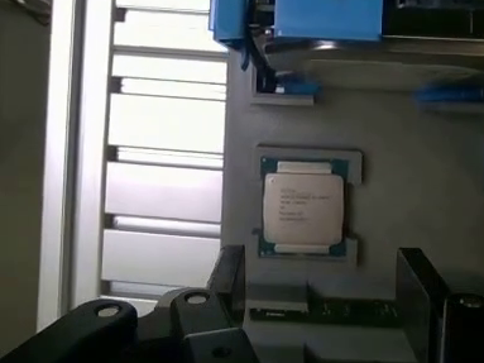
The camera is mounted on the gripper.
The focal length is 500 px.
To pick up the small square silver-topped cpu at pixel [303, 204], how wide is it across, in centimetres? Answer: 4.2
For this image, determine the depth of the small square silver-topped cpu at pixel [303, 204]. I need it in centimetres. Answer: 26.2
